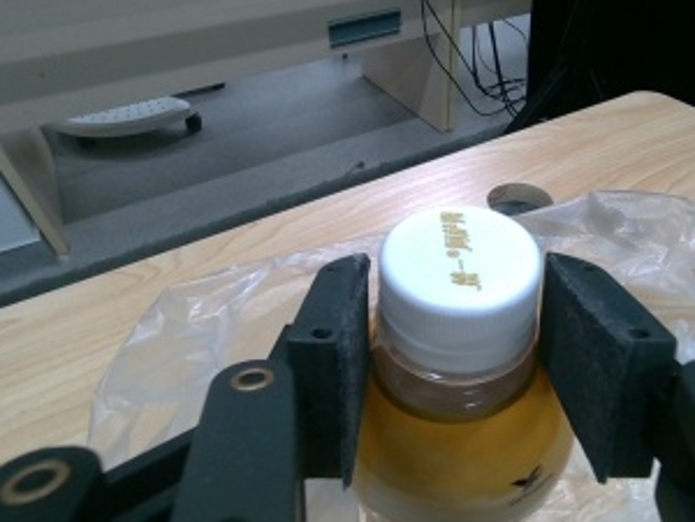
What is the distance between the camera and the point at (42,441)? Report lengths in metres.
0.262 m.
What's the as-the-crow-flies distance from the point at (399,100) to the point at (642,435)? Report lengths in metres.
1.893 m.
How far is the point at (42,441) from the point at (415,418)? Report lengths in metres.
0.243 m.
